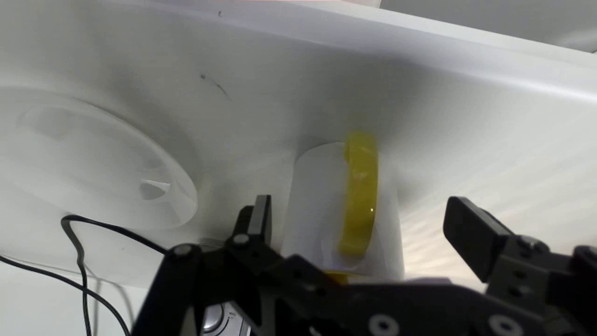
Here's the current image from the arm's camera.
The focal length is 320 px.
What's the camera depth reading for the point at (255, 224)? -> ~12.6 centimeters
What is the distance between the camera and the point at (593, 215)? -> ~25.7 centimeters
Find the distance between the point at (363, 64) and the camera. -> ~18.0 centimeters
